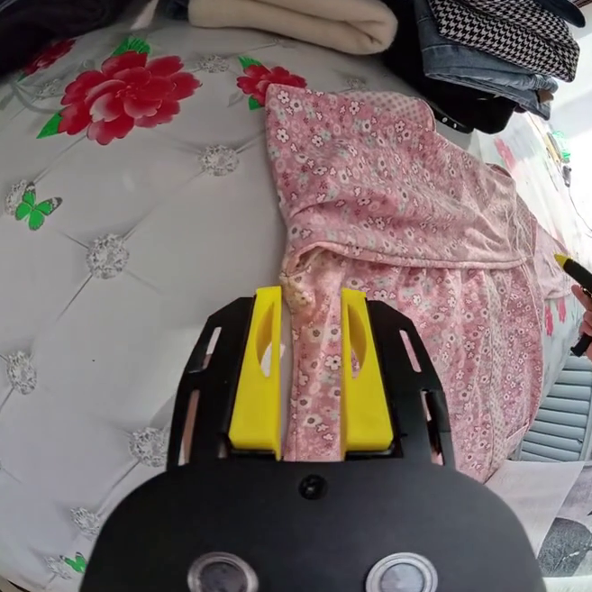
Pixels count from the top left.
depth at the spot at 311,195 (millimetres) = 218
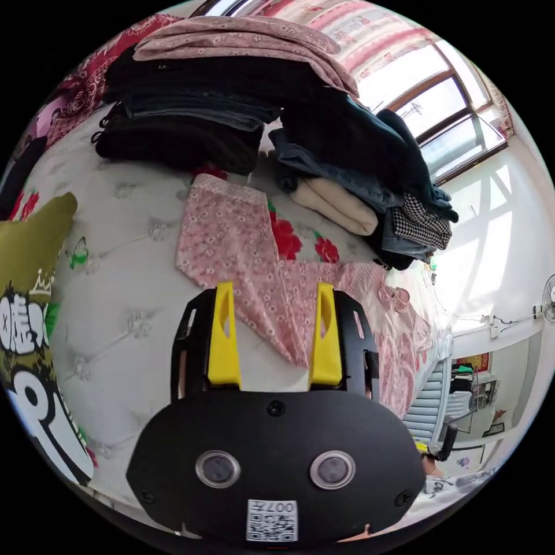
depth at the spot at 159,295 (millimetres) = 216
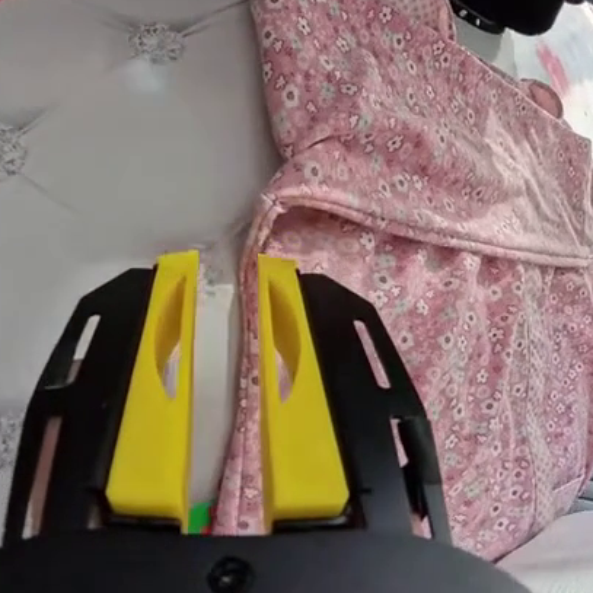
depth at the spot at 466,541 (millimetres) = 331
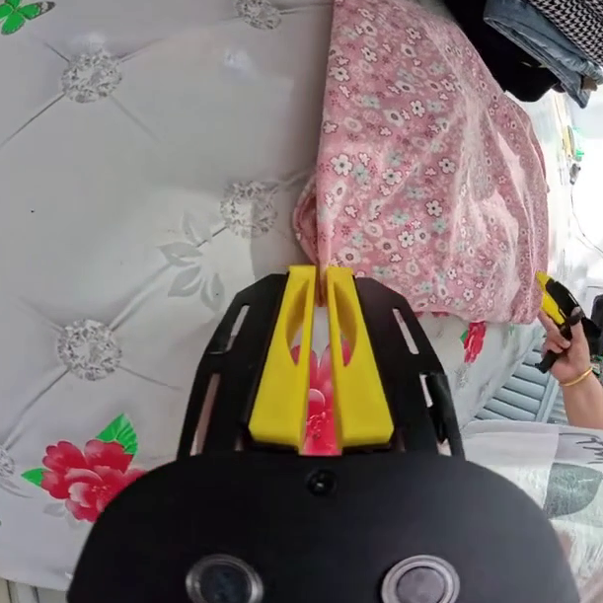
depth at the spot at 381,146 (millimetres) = 193
